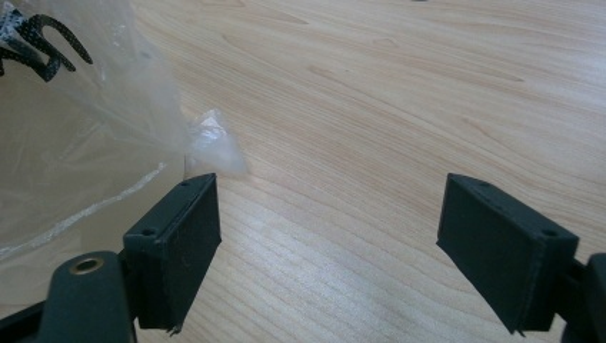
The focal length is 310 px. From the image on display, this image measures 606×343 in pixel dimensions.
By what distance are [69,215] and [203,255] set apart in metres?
0.059

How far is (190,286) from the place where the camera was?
0.075m

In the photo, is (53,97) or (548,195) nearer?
(53,97)

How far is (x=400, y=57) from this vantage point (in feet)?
0.774

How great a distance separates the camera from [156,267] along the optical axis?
63 millimetres

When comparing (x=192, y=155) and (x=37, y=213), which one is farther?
(x=192, y=155)

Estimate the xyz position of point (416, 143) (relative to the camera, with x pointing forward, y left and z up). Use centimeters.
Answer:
(18.9, -6.9, 1.7)

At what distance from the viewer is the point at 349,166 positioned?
0.601ft

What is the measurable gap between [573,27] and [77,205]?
1.131 ft

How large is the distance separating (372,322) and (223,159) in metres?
0.117

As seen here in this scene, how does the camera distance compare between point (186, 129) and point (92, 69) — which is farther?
point (186, 129)

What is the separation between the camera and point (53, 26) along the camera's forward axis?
86 mm

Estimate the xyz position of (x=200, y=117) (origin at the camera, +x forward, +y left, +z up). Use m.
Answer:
(0.195, 0.064, 0.034)

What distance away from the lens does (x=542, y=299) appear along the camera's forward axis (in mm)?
66

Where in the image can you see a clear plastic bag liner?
(79, 129)

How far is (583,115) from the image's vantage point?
0.192 m

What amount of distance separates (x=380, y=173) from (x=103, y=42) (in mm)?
143

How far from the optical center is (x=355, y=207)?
0.552ft
